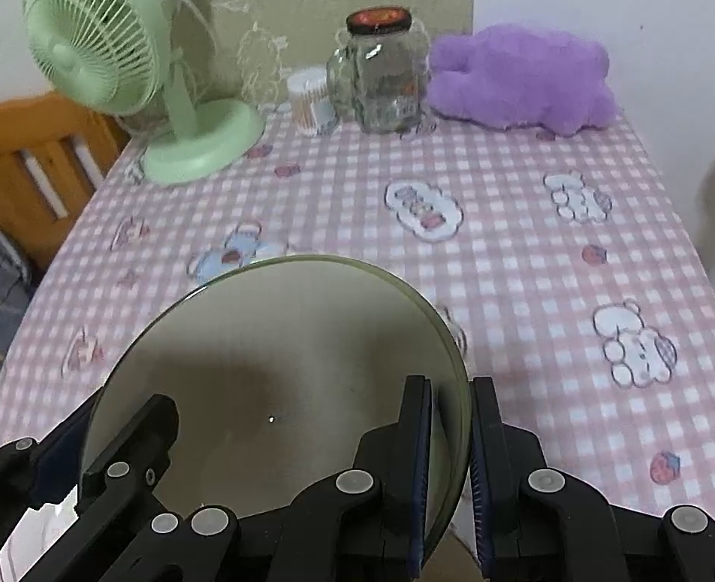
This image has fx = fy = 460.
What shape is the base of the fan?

The base of the fan is round.

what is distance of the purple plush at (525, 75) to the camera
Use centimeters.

45.2

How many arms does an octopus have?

Eight arms

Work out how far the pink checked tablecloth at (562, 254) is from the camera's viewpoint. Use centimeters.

37.7

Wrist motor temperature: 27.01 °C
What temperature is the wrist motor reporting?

27.01 °C

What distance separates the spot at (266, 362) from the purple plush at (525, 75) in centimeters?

45.0

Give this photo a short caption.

Robot gripper over a checked tablecloth

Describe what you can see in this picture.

Black gripper jaws are at a smooth, rounded, see-through object above a table with a checked cloth, with a fan, a glass jar, a small white container and a fluffy purple item towards the back.

